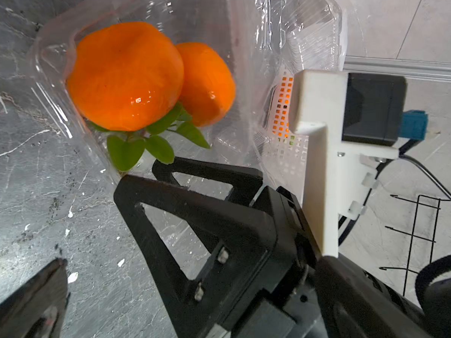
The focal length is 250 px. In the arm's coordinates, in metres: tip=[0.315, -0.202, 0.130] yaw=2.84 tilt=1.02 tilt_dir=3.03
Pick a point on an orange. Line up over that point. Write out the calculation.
Orange: pixel (125, 80)
Going straight down, the gripper lands at: (32, 189)
Offset right in the image ≈ 0.027 m
Offset up in the image ≈ 0.063 m
Image right, in the arm's axes = (cos(yaw), sin(yaw)) = (cos(2.84), sin(2.84)) = (-0.955, 0.297)
Image up, in the arm's axes = (-sin(yaw), cos(yaw)) = (-0.297, -0.955)
Move = offset right × image right + offset up × image up = 0.027 × (-0.955, 0.297) + 0.063 × (-0.297, -0.955) = (-0.044, -0.052) m
New position = tip + move = (0.315, -0.202) + (-0.044, -0.052) = (0.271, -0.254) m
Distance to move = √((-0.044)² + (-0.052)²) = 0.068 m
Lined up before moving (within 0.02 m)? 0.068 ≥ 0.02, so no
